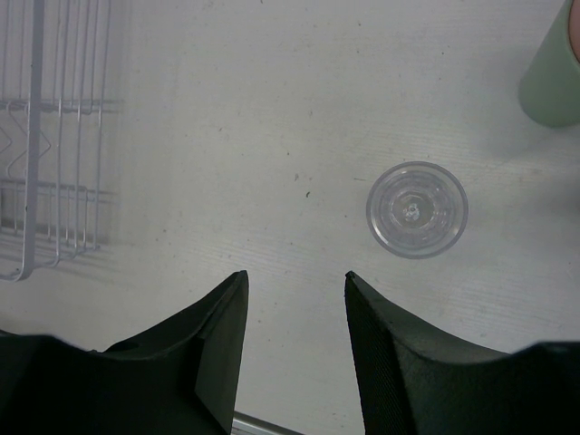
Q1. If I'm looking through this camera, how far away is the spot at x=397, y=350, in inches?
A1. about 2.9 in

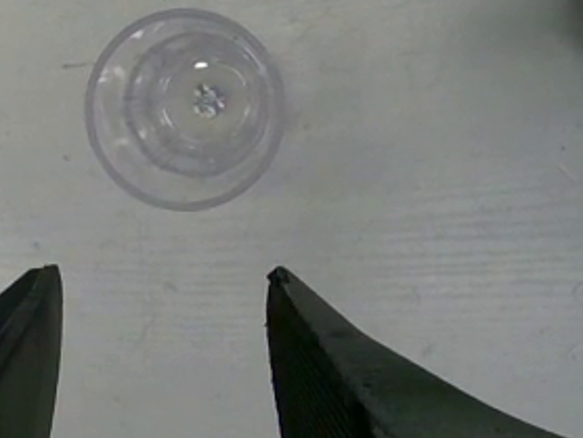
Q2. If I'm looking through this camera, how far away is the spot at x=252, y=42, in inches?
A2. about 12.5 in

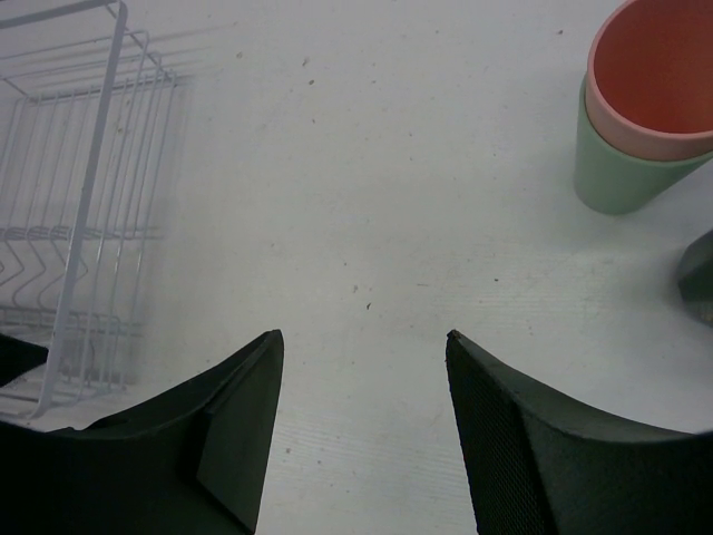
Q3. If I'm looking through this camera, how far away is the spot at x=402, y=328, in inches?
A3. about 15.3 in

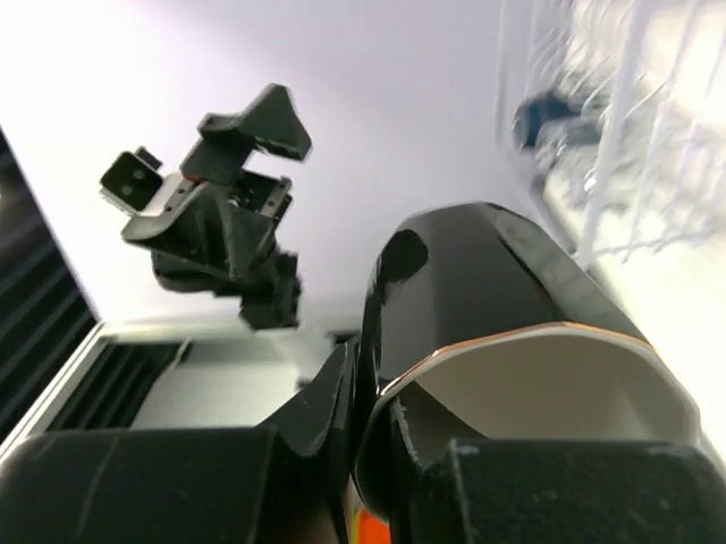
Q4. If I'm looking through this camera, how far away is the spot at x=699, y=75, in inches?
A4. about 13.5 in

